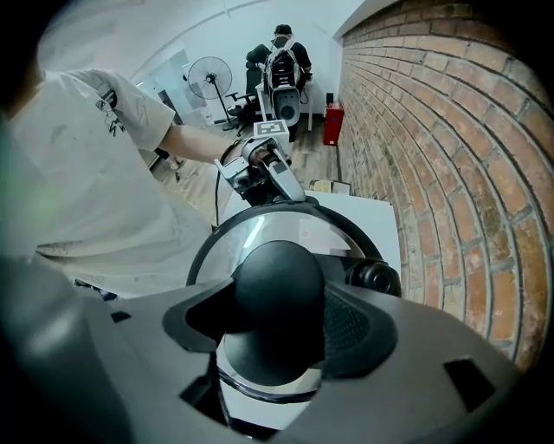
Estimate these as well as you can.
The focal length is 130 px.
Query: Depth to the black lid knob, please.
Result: 9.1 cm
